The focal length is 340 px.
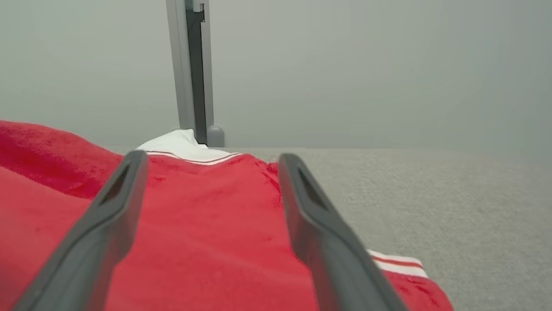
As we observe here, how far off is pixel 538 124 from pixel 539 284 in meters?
0.672

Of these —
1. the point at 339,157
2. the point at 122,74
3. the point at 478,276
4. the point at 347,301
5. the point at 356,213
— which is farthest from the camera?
the point at 122,74

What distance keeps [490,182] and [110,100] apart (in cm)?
66.8

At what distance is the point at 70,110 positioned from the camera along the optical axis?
26.77 inches

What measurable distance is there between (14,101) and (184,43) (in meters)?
0.407

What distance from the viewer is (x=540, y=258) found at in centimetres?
26.5

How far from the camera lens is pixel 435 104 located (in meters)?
0.750

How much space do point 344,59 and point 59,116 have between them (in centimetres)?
62.5

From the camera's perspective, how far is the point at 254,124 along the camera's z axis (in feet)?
2.437

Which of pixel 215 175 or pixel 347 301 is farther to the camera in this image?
pixel 215 175

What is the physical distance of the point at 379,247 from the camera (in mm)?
264

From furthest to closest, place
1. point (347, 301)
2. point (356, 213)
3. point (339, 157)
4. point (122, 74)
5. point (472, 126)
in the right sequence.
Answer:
point (472, 126) → point (122, 74) → point (339, 157) → point (356, 213) → point (347, 301)

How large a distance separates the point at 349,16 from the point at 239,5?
8.20 inches

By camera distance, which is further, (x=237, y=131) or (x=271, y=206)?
(x=237, y=131)

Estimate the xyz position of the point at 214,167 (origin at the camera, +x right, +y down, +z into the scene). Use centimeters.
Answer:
(-6.4, 1.2, 34.0)

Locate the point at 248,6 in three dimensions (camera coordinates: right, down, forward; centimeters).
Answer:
(-5.3, -28.3, 64.6)

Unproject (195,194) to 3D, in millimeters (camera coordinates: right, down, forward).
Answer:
(-73, 35, 294)

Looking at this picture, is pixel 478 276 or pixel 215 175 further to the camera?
pixel 215 175

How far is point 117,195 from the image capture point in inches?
3.39

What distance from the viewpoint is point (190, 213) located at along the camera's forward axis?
0.891 feet

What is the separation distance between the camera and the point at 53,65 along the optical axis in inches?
25.18

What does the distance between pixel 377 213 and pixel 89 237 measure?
0.874ft

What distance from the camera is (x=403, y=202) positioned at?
0.321 m
